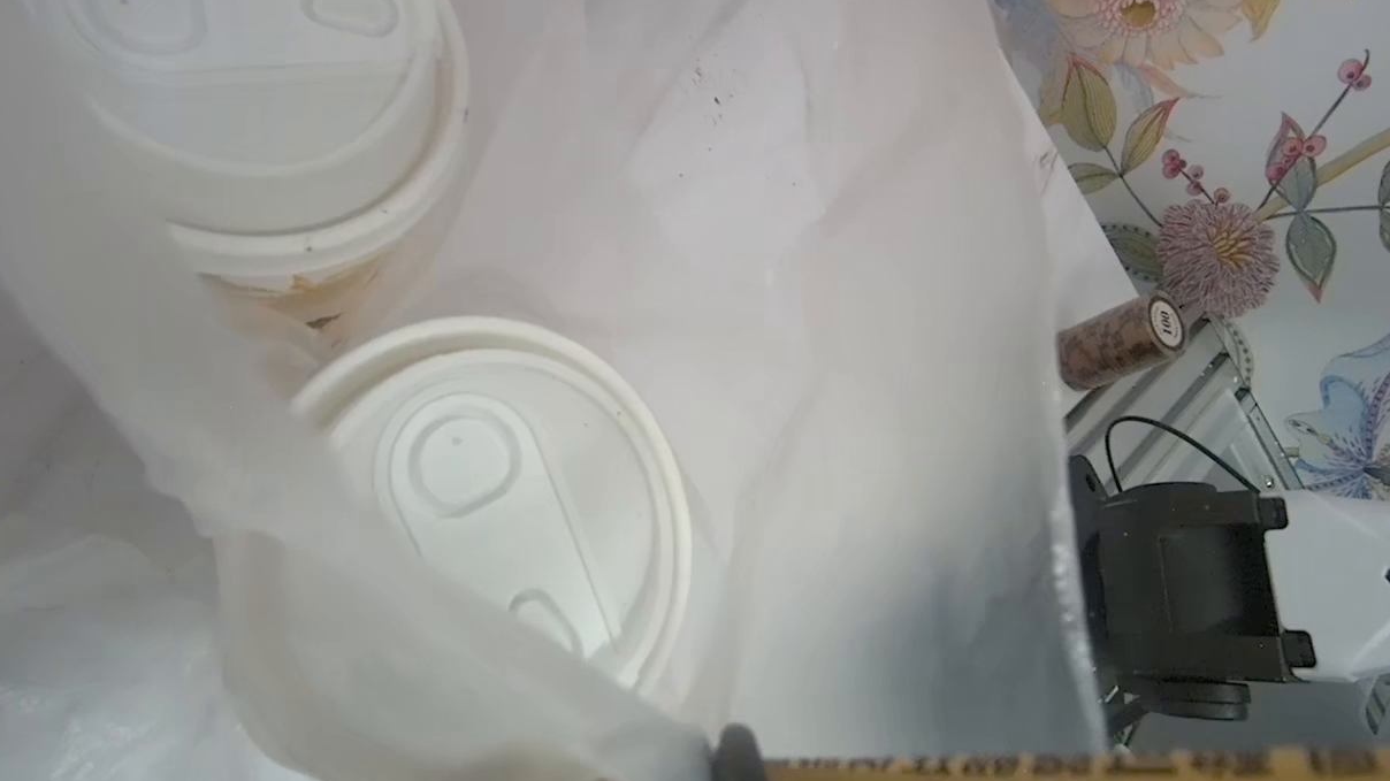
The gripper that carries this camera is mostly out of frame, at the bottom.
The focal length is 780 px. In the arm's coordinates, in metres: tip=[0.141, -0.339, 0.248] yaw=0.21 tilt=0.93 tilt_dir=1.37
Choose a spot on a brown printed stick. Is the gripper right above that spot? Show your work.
Brown printed stick: pixel (1297, 774)
Going straight down, the gripper lands at: (417, 690)
Error right in the picture ≈ 0.028 m
Error up in the picture ≈ 0.004 m
Picture right, in the arm's axes = (cos(yaw), sin(yaw)) = (cos(0.21), sin(0.21)) = (0.978, 0.208)
Picture up, in the arm's axes = (-sin(yaw), cos(yaw)) = (-0.208, 0.978)
Move = error right · picture right + error up · picture up = 0.028 · (0.978, 0.208) + 0.004 · (-0.208, 0.978) = (0.027, 0.010) m
Target = tip + move = (0.141, -0.339) + (0.027, 0.010) = (0.168, -0.329) m
Distance to move = √(0.027² + 0.010²) = 0.029 m
Lined up (within 0.02 m)? 0.029 ≥ 0.02, so no
